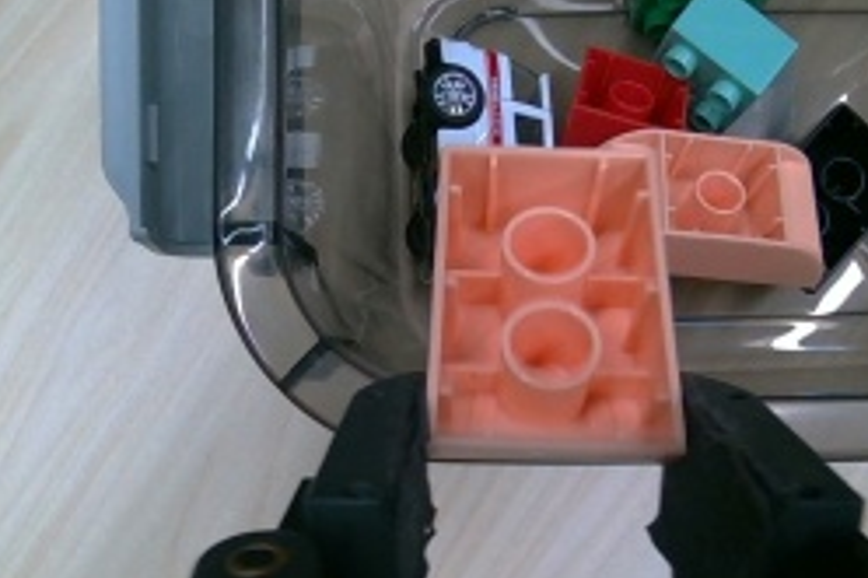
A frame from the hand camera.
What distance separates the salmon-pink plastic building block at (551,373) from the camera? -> 10.5 cm
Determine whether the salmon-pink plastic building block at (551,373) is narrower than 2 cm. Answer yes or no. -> No
